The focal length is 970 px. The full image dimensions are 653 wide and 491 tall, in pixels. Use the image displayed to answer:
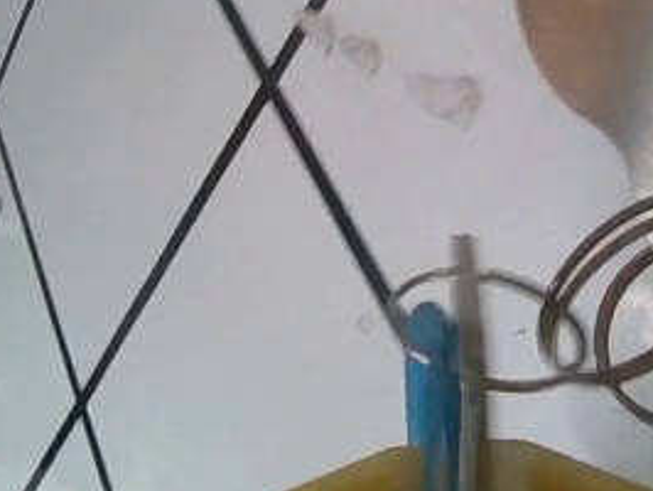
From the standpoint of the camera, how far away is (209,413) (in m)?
0.188

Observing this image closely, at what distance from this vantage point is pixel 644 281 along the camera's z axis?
11.1cm

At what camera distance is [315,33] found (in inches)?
6.34

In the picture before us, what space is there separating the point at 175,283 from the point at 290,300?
0.128ft

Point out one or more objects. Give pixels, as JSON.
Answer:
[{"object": "keys", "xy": [435, 371]}]

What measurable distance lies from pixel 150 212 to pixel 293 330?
55 mm

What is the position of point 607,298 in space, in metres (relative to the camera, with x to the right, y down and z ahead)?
(0.034, 0.006, 0.115)

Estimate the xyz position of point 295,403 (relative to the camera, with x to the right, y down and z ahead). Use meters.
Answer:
(-0.005, 0.026, 0.166)

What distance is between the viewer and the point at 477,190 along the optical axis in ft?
0.432

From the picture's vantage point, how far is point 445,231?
137mm

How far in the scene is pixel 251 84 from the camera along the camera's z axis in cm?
17.6

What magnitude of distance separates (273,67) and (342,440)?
0.065 m

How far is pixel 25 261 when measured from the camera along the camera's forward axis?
0.858 feet

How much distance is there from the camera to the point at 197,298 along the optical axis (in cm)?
19.2

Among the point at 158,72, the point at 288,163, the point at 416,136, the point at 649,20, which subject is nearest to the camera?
the point at 649,20

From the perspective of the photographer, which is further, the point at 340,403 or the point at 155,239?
the point at 155,239

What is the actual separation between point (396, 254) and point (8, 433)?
161 mm

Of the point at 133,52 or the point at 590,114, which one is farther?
the point at 133,52
